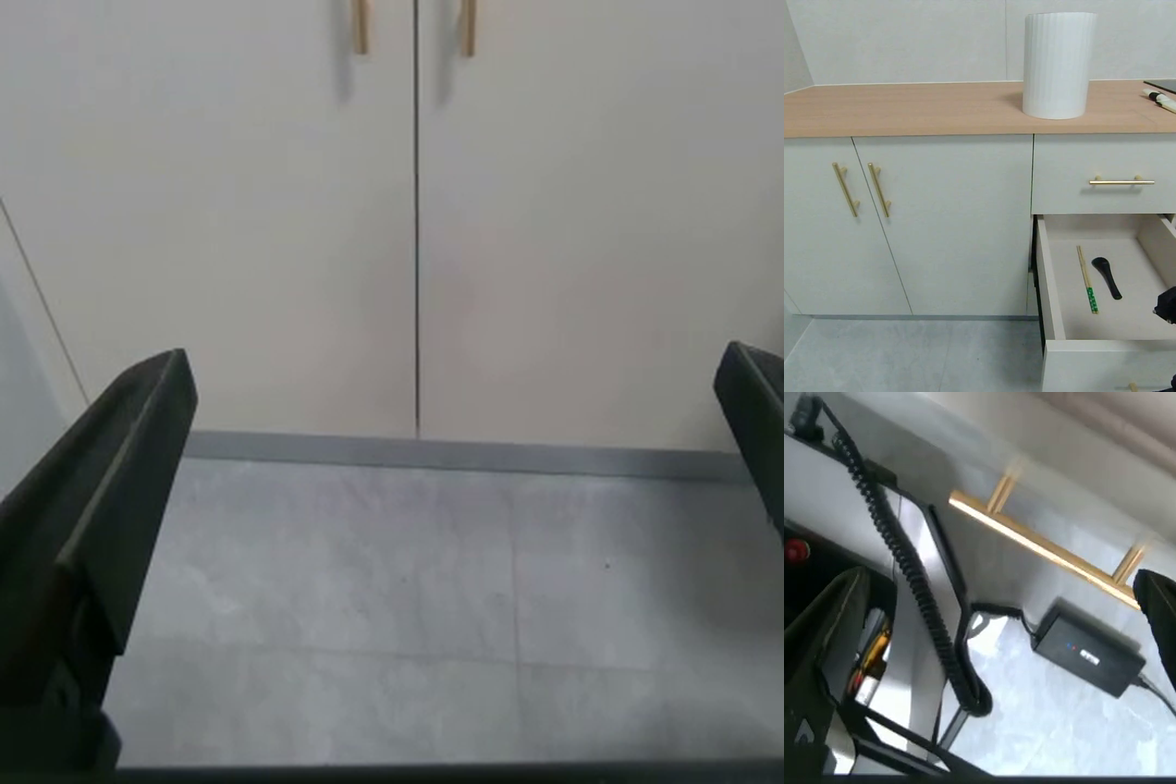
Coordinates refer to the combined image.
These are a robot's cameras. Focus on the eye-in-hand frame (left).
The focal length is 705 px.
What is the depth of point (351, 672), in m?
0.78
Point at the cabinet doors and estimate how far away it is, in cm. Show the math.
Pixel: (402, 218)
Opposite edges: (9, 218), (415, 218)
Apparent span = 415 - 9 = 406 px
Real span ≈ 41.1 cm
Depth = focal length × real span / apparent span = 705 × 41.1 / 406 = 71.4 cm
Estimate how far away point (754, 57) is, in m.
0.55
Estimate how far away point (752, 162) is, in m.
0.61
